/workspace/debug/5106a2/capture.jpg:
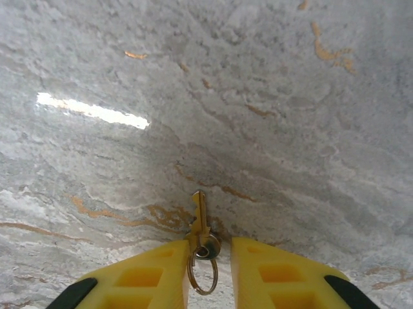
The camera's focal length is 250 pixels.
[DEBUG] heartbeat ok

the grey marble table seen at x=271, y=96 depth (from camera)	6.6 cm
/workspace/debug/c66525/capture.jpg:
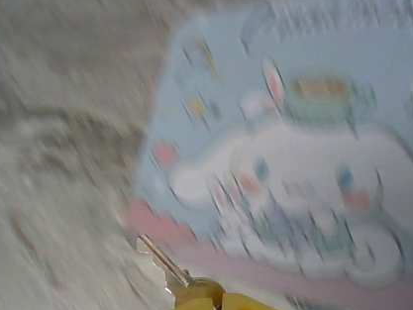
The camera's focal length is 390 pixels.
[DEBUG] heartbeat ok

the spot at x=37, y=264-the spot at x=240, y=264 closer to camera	the spot at x=240, y=264
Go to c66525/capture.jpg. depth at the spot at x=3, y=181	41.9 cm
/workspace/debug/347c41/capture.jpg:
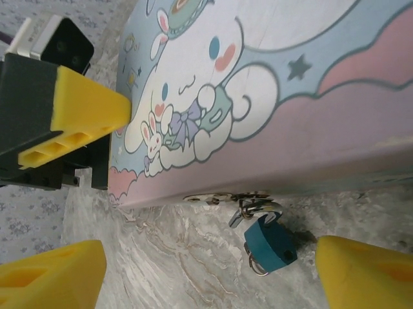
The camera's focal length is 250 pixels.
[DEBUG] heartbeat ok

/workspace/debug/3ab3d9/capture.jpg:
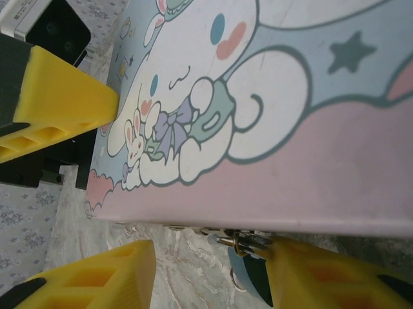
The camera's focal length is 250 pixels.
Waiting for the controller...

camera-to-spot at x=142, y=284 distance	7.8 cm
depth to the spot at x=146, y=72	9.7 cm
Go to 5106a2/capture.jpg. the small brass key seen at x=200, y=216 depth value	8.5 cm
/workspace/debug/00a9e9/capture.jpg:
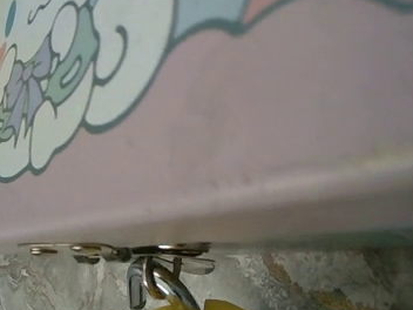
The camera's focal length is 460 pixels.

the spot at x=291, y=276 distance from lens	11.8 cm
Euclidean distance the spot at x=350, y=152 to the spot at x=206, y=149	1.5 cm
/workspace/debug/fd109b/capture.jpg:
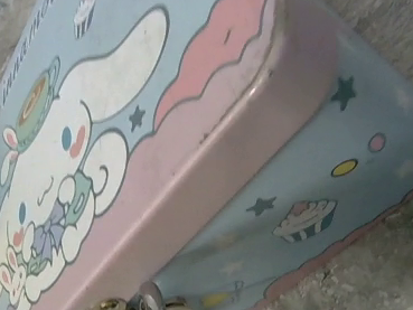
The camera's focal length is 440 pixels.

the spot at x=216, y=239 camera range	9.7 cm
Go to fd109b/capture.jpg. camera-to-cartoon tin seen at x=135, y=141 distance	9.3 cm
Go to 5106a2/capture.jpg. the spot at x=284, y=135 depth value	7.1 cm
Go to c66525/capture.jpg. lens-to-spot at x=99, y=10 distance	40.8 cm
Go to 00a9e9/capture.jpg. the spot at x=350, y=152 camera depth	3.6 cm
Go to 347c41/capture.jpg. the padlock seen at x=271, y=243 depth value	11.9 cm
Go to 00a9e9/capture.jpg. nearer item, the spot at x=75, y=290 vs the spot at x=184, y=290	the spot at x=184, y=290
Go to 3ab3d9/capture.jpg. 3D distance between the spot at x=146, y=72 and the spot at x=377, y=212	8.9 cm
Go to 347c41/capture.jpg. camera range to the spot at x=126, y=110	14.0 cm
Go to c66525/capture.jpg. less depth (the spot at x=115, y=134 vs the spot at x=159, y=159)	the spot at x=159, y=159
